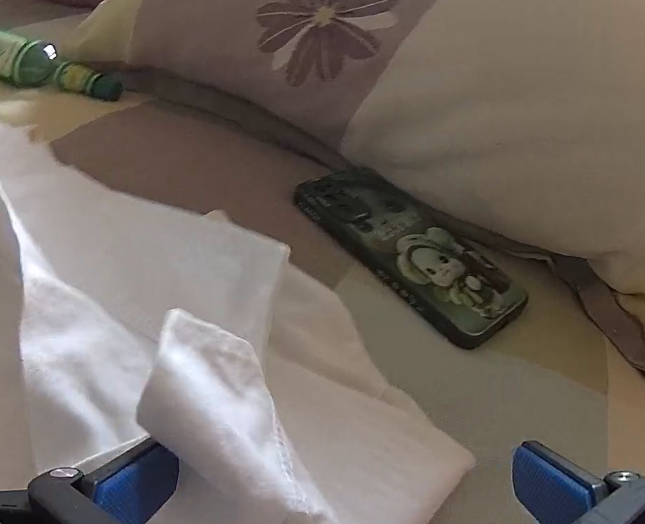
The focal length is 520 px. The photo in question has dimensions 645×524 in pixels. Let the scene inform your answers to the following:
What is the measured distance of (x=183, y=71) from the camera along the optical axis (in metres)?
0.420

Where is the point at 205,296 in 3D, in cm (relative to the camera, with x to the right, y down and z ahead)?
(-5.4, 1.5, 23.6)

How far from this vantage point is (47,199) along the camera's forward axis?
0.276 meters

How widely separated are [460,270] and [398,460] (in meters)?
0.149

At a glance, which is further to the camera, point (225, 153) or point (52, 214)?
point (225, 153)

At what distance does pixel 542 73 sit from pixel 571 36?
3.9cm

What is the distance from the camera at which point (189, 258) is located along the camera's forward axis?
0.846 ft

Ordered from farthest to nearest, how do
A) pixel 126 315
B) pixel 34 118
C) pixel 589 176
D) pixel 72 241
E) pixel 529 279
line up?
1. pixel 34 118
2. pixel 529 279
3. pixel 589 176
4. pixel 72 241
5. pixel 126 315

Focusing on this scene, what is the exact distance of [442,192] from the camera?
13.50 inches

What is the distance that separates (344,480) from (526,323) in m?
0.170

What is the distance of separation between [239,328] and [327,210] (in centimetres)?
12.7

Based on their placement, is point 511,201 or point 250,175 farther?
point 250,175

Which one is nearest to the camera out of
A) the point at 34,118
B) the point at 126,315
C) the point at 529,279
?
the point at 126,315

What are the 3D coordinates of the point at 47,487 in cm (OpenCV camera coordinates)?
(-4.8, 3.7, 7.5)

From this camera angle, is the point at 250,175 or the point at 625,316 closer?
the point at 625,316

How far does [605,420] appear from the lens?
0.790ft

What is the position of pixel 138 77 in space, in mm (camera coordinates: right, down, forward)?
(-168, -172, 439)

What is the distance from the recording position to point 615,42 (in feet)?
0.945

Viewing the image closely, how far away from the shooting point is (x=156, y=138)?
37.4 centimetres

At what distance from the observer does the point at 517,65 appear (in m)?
0.301

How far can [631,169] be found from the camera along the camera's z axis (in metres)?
0.277

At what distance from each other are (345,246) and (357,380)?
4.32 inches

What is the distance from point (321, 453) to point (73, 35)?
49.2 cm
